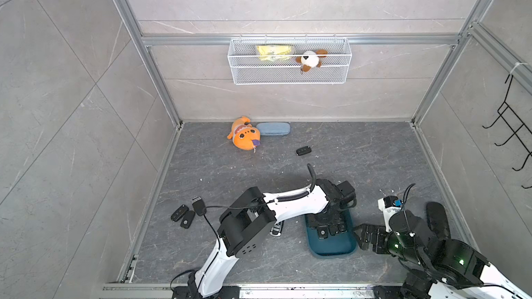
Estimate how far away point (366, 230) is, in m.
0.643
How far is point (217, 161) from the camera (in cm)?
108.4
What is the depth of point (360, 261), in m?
0.826
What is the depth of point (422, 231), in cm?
52.5
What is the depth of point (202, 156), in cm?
110.2
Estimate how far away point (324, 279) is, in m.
0.791
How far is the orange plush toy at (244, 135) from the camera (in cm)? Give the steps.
Endpoints: (234, 145), (254, 125)
Real size ≈ 12.0 cm
Apparent size = sqrt((254 - 234)^2 + (145 - 125)^2) = 28 px
Focal length ≈ 250 px
Distance from the camera = focal length * real size / apparent size = 250 * 12.0 / 28 = 107.1 cm
